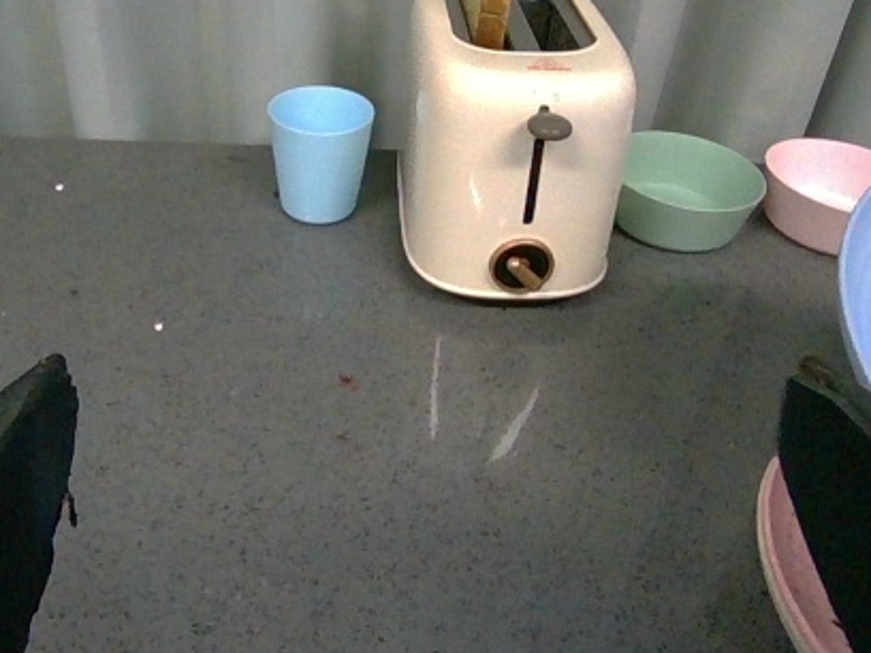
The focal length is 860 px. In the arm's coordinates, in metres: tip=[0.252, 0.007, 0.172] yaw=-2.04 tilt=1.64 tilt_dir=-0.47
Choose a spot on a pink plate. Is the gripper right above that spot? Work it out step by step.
Pink plate: at (814, 632)
Spot straight below the gripper: below the picture
Gap right in the picture: about 0.192 m
Gap up in the picture: about 0.154 m
Picture right, in the arm's axes = (cos(yaw), sin(yaw)) = (cos(-2.04), sin(-2.04)) = (-0.452, -0.892)
Picture up, in the arm's axes = (-sin(yaw), cos(yaw)) = (0.892, -0.452)
Move = gap right * picture right + gap up * picture up = 0.192 * (-0.452, -0.892) + 0.154 * (0.892, -0.452) = (0.051, -0.241) m
Target = tip + move = (0.252, 0.007) + (0.051, -0.241) = (0.303, -0.234) m
Distance to move = sqrt(0.051^2 + (-0.241)^2) = 0.246 m
Lined up (within 0.02 m)? 0.246 >= 0.02, so no
